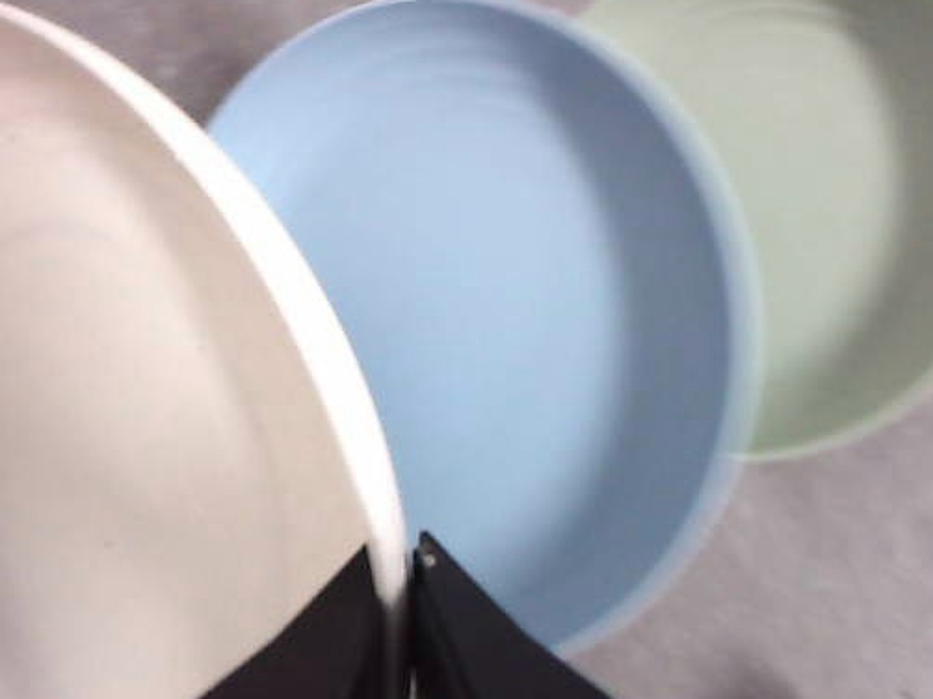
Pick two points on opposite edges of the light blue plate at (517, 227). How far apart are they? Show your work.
Physical size ≈ 17.4 cm
Edge pixels: (388, 0), (672, 569)
Apparent size = √((672 - 388)² + (569 - 0)²) = 636 px
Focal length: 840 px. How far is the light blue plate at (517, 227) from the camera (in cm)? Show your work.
Depth = focal length × physical size / apparent size = 840 × 17.4 / 636 = 23.0 cm
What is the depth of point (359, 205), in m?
0.280
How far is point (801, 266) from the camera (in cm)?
34.0
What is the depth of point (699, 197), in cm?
20.8
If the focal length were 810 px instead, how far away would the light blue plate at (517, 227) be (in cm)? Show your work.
Depth = focal length × physical size / apparent size = 810 × 17.4 / 636 = 22.2 cm
